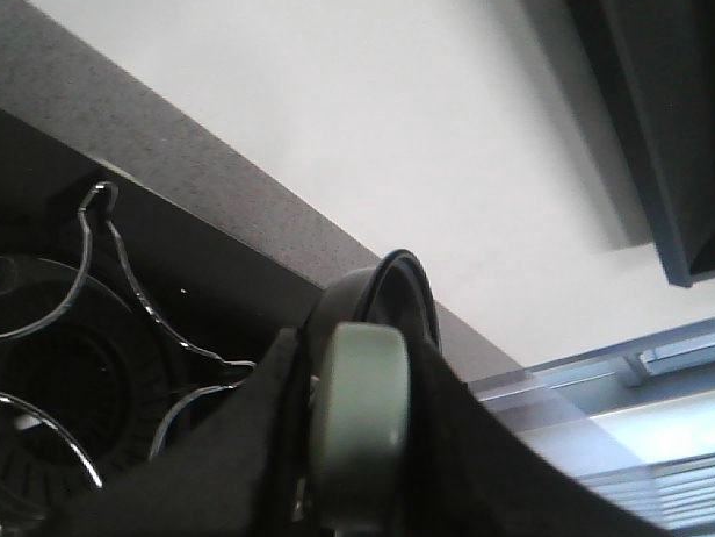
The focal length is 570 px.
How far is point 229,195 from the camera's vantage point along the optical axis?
20.48 inches

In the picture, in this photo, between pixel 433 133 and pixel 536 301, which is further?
pixel 536 301

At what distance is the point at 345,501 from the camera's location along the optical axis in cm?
9.3

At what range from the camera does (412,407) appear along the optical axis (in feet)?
0.333

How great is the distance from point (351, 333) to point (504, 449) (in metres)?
0.039

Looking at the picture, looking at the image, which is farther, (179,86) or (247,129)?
(247,129)

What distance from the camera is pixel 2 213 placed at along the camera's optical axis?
1.063 ft

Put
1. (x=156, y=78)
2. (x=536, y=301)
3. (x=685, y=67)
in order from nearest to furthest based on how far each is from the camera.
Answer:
(x=156, y=78) < (x=685, y=67) < (x=536, y=301)

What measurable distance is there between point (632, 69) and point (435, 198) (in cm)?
24.0

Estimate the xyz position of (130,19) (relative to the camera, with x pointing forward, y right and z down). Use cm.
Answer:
(40.8, -16.4, -18.0)

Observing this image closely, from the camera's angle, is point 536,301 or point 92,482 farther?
point 536,301

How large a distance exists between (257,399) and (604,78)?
480 millimetres

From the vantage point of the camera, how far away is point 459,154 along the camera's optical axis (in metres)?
0.574

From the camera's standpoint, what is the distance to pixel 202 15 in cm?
41.1

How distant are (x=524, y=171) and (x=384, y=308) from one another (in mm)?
429

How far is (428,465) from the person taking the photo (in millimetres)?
86

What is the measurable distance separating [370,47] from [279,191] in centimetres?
20.1

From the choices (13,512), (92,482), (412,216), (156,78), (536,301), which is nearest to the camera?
(13,512)

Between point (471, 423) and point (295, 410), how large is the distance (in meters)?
0.030

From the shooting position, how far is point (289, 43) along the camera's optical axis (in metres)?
0.438

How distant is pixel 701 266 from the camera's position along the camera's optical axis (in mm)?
714

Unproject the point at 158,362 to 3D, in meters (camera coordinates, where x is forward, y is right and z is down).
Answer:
(0.370, -0.128, 0.060)

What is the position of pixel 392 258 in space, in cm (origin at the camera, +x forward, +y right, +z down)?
(22.0, 1.4, -0.4)
